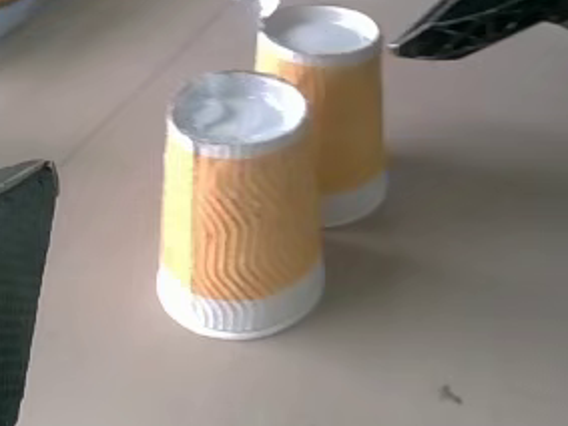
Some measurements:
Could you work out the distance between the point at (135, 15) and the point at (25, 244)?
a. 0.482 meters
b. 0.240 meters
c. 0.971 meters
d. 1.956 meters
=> a.
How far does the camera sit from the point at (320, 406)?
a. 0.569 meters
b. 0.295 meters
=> b.
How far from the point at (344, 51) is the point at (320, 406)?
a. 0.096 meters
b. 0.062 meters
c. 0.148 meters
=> c.
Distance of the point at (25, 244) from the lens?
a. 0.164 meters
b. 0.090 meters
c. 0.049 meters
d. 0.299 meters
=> b.
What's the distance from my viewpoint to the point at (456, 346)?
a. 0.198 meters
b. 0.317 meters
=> b.
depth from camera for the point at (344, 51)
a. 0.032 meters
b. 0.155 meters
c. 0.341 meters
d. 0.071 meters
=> c.
